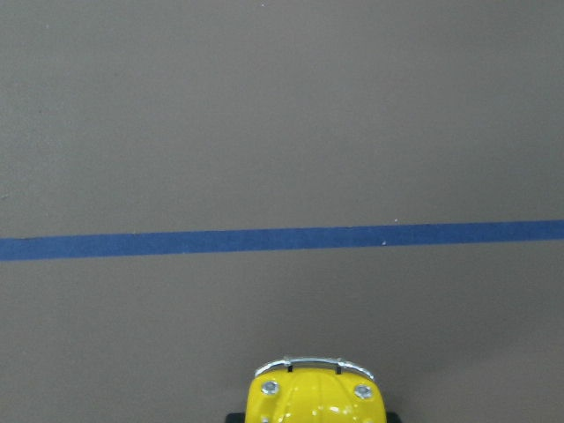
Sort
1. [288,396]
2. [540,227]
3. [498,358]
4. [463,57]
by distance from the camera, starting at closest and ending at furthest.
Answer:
1. [288,396]
2. [498,358]
3. [540,227]
4. [463,57]

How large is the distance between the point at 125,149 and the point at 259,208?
7.0 cm

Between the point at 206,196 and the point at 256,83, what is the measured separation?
68mm

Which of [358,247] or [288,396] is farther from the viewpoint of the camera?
[358,247]

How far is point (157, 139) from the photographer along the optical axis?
199 millimetres

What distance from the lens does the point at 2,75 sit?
0.663 feet

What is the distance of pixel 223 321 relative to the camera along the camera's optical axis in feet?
0.58

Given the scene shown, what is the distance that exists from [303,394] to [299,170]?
4.19 inches

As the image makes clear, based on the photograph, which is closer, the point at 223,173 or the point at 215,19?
the point at 223,173

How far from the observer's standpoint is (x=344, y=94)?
21.7 centimetres

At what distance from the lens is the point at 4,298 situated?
0.17 metres

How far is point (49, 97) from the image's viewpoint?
0.20 meters

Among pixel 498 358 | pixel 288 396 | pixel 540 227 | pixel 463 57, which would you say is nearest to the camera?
pixel 288 396

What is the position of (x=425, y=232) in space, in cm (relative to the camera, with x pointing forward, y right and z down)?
(19.8, 6.9, 0.9)

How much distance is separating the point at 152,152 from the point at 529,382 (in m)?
0.20

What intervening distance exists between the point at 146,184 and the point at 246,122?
0.190 feet

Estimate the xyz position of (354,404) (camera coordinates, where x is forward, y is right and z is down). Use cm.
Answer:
(12.9, 2.3, 6.0)

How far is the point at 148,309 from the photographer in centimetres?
17.5

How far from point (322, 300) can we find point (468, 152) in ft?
0.36

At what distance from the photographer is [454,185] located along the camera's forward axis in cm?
20.7

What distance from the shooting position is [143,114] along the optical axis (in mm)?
203

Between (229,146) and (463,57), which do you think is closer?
(229,146)

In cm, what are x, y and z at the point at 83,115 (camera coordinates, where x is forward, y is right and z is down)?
(20.0, -9.7, -4.8)
